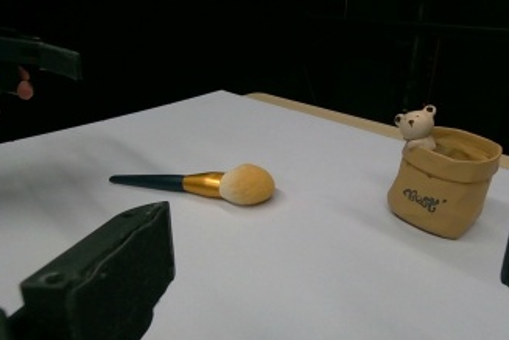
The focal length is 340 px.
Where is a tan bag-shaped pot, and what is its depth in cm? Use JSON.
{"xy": [442, 186], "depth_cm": 27.5}
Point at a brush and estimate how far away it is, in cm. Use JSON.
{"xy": [207, 184], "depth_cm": 34.8}
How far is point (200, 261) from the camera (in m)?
0.276
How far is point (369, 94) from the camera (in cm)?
147.2
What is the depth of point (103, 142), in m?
0.489
